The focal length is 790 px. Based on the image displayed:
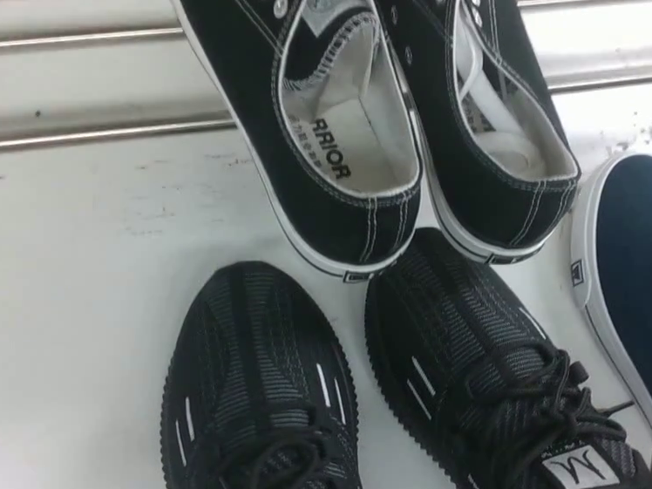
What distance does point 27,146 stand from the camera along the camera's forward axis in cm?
50.9

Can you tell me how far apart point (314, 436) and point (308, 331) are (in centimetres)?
7.2

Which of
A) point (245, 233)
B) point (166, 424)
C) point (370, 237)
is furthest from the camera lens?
point (245, 233)

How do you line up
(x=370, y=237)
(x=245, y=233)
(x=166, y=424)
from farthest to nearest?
(x=245, y=233), (x=166, y=424), (x=370, y=237)

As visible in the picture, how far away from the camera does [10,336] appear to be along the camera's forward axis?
1.502 feet

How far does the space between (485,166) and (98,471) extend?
10.21 inches

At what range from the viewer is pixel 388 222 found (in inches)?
13.66

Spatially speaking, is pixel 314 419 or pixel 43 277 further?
pixel 43 277

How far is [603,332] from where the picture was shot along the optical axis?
0.47 m

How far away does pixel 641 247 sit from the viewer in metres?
0.45

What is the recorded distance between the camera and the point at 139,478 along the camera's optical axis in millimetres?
429

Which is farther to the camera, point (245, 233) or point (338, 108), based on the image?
point (245, 233)

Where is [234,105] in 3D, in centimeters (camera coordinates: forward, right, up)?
(36.8, -4.1, 6.4)

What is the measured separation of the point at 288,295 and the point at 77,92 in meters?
0.20

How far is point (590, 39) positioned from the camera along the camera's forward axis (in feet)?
1.95

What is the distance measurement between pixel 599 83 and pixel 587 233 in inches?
5.99

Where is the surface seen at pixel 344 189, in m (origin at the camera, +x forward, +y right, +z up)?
(0.342, 0.008, 0.024)

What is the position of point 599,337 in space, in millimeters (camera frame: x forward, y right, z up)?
(486, 174, -59)

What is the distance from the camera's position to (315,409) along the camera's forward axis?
395 mm

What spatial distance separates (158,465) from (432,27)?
269mm

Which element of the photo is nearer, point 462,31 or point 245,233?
point 462,31

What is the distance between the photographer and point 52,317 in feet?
1.52
